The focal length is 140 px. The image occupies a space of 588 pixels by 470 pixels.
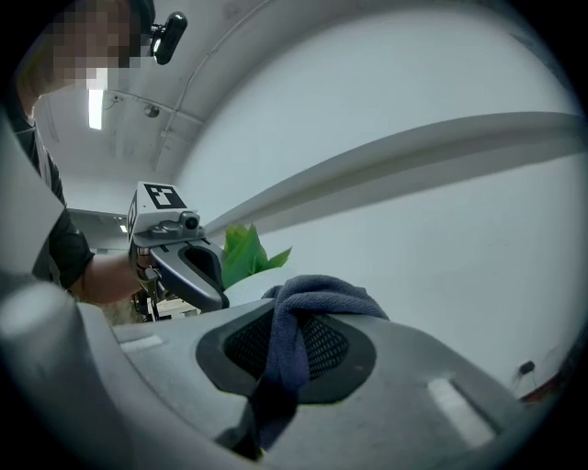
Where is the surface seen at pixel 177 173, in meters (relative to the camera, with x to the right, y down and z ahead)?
(-2.214, -1.123, 2.108)

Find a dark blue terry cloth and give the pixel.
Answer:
(318, 293)

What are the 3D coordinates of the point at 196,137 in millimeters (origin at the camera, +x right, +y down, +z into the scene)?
(-1482, -1461, 1628)

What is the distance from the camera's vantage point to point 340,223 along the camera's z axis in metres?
0.566

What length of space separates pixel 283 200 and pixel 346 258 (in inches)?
17.33

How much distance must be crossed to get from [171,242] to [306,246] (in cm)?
56.3

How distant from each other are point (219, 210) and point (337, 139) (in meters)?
0.801

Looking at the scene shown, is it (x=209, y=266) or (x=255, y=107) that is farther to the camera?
(x=255, y=107)

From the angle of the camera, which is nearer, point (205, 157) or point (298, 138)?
point (298, 138)

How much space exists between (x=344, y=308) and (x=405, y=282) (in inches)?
20.50

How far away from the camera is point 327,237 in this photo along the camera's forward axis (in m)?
0.596

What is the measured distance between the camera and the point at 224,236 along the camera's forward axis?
43.34 inches

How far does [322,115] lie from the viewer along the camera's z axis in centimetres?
45.6

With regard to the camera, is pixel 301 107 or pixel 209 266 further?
pixel 301 107

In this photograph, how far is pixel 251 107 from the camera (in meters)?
0.779

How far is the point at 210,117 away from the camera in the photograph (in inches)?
53.45

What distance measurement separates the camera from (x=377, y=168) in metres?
0.483

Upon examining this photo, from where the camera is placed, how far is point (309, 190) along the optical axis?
658mm
